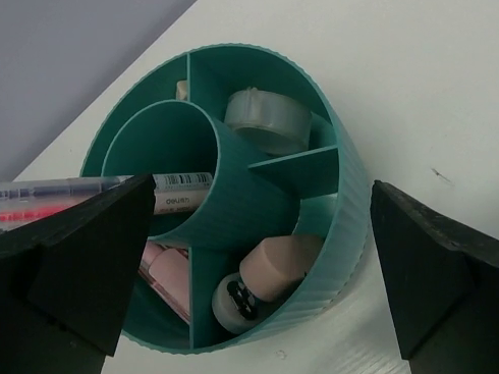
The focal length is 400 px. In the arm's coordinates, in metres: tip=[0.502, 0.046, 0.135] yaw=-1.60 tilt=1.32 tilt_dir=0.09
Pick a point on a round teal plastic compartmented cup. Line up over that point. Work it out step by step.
Round teal plastic compartmented cup: at (313, 191)
Spot straight below the gripper: (343, 243)
Error right in the picture ~ -0.004 m
Error up in the picture ~ 0.022 m
Picture right, in the arm's axes = (cos(yaw), sin(yaw)) = (cos(-1.60), sin(-1.60)) = (-0.029, -1.000)
Picture up, in the arm's axes = (-sin(yaw), cos(yaw)) = (1.000, -0.029)
Move = error right * picture right + error up * picture up = -0.004 * (-0.029, -1.000) + 0.022 * (1.000, -0.029) = (0.022, 0.003) m
New position = tip + move = (0.502, 0.046) + (0.022, 0.003) = (0.524, 0.049) m
Length of the move = sqrt(0.022**2 + 0.003**2) = 0.022 m
Lined up before moving (within 0.02 m)? 0.022 >= 0.02, so no
